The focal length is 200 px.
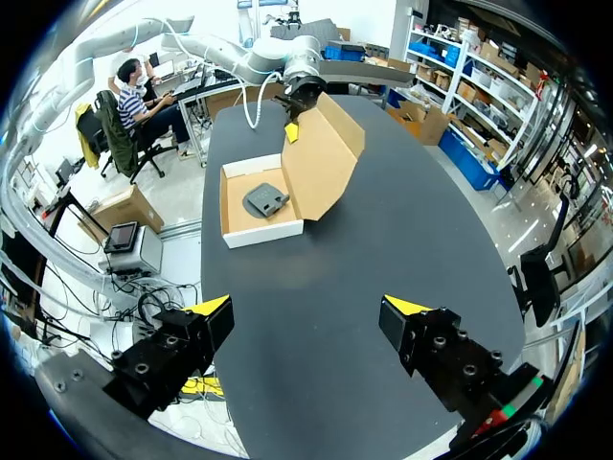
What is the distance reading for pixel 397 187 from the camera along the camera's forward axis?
1.501ft

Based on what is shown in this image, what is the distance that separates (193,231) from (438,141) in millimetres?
2738

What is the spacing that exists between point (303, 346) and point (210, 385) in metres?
0.90

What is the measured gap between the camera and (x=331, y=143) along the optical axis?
30.2cm

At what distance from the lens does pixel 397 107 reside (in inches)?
96.10

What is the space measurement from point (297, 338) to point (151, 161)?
7.124 ft

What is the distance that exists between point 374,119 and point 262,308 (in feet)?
2.43

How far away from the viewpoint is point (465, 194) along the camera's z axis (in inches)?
62.54

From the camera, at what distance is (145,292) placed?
830 mm

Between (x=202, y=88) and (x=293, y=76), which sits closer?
(x=293, y=76)

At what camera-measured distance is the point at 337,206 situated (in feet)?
1.36

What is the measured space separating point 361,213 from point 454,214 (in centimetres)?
27.0

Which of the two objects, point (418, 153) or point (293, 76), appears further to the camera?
point (418, 153)

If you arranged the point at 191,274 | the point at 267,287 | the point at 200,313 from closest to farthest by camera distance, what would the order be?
the point at 200,313, the point at 267,287, the point at 191,274

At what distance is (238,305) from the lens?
0.30 metres

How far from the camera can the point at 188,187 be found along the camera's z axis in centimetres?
145.3

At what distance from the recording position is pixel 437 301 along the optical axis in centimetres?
30.5

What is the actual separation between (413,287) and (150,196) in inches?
78.66

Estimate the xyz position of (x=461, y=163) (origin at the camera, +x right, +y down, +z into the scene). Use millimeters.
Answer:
(1771, -780, 1760)

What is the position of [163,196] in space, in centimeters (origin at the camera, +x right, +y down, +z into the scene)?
(-125.8, -29.0, 139.8)

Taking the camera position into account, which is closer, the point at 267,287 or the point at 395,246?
the point at 267,287

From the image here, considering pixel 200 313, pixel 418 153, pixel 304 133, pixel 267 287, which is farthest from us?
pixel 418 153

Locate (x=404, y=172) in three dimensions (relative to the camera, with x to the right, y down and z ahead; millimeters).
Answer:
(263, -161, 495)
